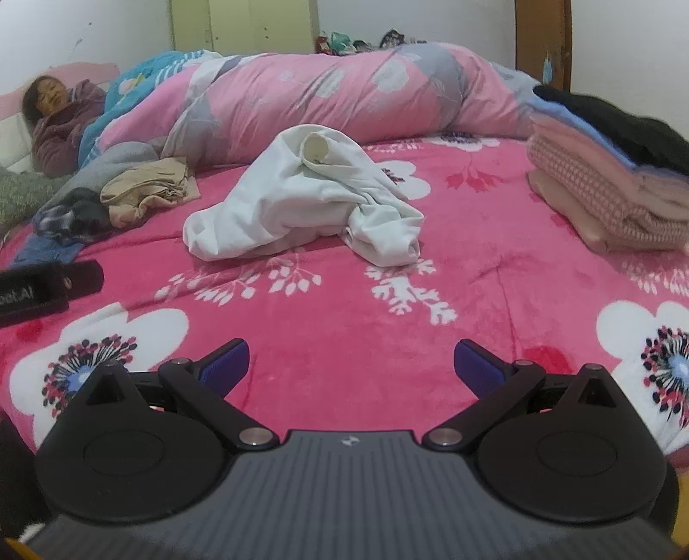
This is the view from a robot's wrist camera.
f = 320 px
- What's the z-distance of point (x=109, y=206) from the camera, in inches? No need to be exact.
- 20 in
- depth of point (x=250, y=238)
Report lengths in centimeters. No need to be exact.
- 36 cm
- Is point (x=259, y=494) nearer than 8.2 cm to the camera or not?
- yes
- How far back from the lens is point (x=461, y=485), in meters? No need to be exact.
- 0.04 m
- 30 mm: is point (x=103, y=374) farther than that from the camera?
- yes
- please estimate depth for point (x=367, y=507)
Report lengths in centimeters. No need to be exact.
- 4 cm
